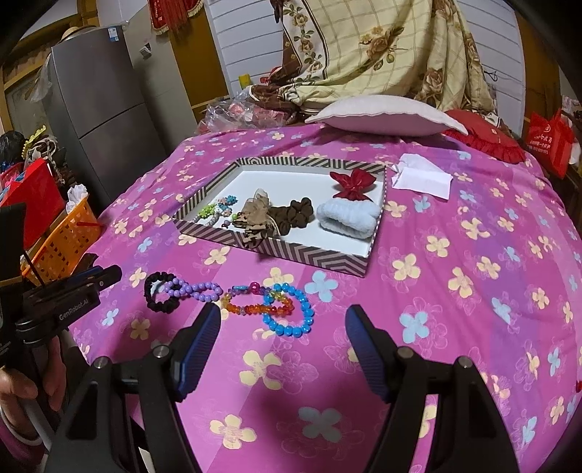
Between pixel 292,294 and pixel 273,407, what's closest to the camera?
pixel 273,407
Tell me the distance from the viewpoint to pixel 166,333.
~244 mm
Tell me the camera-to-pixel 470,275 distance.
~206 mm
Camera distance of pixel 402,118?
~418 mm
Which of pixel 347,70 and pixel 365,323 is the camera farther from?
pixel 347,70
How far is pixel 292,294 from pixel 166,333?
~169 mm
